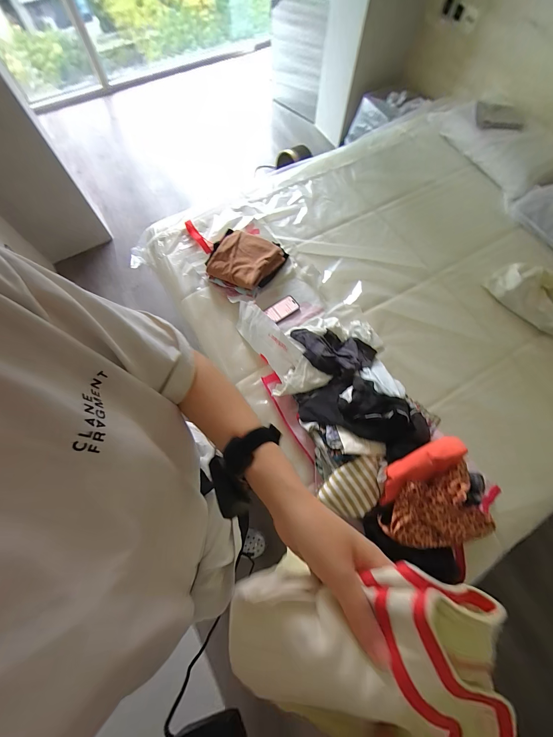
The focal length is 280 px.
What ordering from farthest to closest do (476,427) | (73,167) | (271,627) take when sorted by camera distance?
(73,167) → (476,427) → (271,627)

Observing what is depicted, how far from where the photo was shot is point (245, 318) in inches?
41.64

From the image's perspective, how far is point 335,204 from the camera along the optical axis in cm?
135.9

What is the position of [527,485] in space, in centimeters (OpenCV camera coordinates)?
(84.7, 39.5, 94.0)

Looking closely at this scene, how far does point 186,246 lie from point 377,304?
2.828ft

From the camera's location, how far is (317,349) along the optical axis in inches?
36.99

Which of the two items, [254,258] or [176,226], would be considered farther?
[176,226]

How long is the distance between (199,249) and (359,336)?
30.34 inches

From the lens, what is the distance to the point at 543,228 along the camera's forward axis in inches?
50.53

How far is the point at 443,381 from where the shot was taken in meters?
1.039

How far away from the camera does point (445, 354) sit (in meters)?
1.064

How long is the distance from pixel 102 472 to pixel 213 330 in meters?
0.933

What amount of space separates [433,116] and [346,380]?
177.6cm

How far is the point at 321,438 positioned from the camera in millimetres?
845

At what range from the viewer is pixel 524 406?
1.016 meters

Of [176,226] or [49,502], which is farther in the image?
[176,226]

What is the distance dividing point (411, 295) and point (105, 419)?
1.251 m

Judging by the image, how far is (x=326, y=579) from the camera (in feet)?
0.731

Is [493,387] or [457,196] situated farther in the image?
[457,196]

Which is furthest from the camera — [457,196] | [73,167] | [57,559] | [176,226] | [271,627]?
[73,167]

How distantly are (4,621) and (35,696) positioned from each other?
0.052 metres

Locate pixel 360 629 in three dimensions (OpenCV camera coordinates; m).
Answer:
(0.063, 0.193, 0.207)

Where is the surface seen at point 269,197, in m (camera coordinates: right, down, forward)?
(-0.032, -0.825, 1.344)
